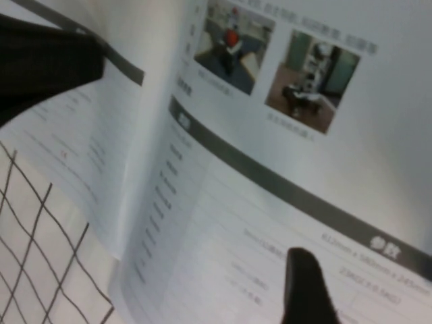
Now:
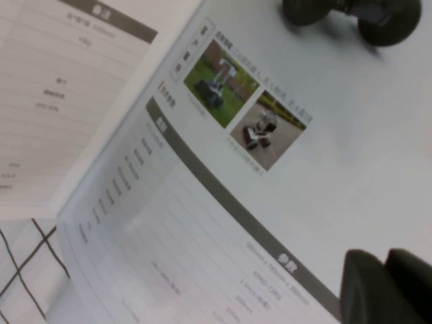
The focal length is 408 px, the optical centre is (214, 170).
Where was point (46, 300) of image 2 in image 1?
[103, 276]
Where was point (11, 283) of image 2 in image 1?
[67, 264]
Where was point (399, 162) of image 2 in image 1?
out of view
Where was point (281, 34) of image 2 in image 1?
out of view
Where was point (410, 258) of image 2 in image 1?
on the gripper
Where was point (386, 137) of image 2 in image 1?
out of view
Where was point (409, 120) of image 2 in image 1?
out of view
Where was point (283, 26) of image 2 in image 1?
out of view
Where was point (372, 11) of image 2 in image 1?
out of view
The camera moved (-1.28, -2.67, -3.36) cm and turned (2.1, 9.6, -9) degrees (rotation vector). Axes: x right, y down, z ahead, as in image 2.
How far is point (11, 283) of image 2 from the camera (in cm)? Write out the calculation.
In image 1: (67, 264)
Lens distortion: small
With the camera's turn undone = (67, 264) rotated by (-2.1, -9.6, 9) degrees = (-33, 256)
Shift in x = -33 - 11 = -44 px
Pixels from centre = -33 - 214 = -247 px
Depth = (focal length * move right - pixels from centre * move ahead) / shift = (408 * (-1.28) - (-247) * (-3.36)) / (-44) = (-522.24 - 829.92) / (-44) = -1352.16 / (-44) = 30.7 cm
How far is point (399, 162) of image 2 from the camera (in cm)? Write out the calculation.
In image 1: out of view, so can't triangulate
Depth by eye ~ 17.4 cm
